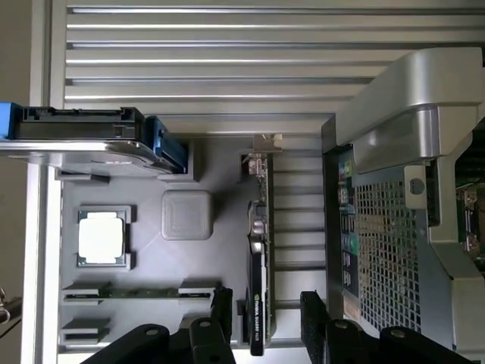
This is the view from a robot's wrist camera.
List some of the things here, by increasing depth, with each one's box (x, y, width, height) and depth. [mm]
1. hard drive: [0, 103, 188, 74]; 163 mm
2. gray fixture plate: [60, 137, 198, 208]; 306 mm

